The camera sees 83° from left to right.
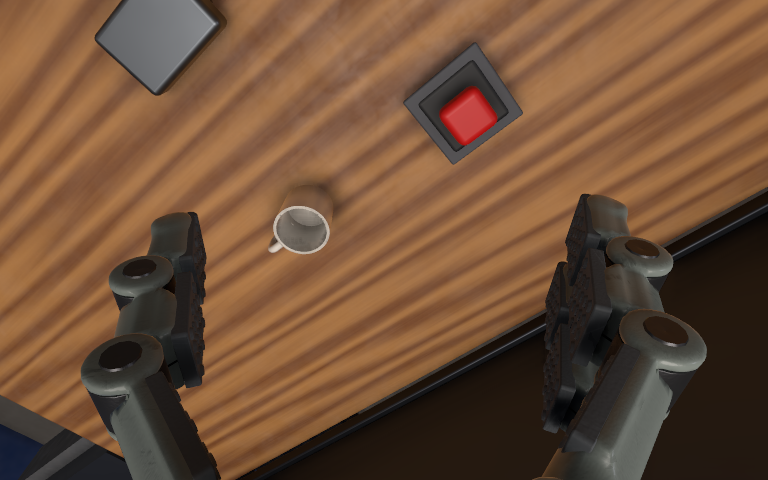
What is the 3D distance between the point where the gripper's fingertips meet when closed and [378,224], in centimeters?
52.6

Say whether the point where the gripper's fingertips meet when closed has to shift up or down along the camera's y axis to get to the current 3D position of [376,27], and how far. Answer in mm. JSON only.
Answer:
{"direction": "up", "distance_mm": 257}

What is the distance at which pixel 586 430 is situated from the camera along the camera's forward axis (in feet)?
0.219

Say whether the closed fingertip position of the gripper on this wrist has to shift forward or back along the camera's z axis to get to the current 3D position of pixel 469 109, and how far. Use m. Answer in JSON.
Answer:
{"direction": "forward", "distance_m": 0.358}

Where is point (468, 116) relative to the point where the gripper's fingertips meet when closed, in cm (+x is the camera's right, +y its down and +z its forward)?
(9.8, -14.5, 36.2)

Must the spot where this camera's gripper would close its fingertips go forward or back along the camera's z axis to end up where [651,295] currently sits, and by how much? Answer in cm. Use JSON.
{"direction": "back", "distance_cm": 4.7}

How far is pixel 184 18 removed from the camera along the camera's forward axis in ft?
1.612

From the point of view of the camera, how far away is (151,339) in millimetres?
94

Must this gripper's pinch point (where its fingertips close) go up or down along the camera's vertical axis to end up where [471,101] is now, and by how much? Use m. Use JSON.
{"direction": "up", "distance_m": 0.159}

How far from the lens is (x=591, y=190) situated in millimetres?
640

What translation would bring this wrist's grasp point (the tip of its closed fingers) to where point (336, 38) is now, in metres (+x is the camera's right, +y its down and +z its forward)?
(-0.058, -0.247, 0.388)

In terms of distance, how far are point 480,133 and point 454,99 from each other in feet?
0.166

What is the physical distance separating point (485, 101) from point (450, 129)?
50 millimetres

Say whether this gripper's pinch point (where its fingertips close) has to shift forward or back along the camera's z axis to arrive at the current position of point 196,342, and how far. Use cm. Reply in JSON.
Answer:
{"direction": "back", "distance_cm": 4.4}

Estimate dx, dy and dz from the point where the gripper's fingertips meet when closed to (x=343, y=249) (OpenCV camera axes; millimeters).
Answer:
(-64, 14, 550)

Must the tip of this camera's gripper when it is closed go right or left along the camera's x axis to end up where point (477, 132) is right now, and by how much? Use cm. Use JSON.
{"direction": "right", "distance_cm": 11.1}

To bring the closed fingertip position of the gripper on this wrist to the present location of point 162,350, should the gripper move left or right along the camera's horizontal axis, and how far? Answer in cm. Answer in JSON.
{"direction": "left", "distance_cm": 4.7}

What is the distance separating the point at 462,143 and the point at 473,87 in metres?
0.065

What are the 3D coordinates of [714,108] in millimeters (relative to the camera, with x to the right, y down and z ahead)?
(435, -173, 576)

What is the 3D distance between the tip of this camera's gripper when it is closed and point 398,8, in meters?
0.461
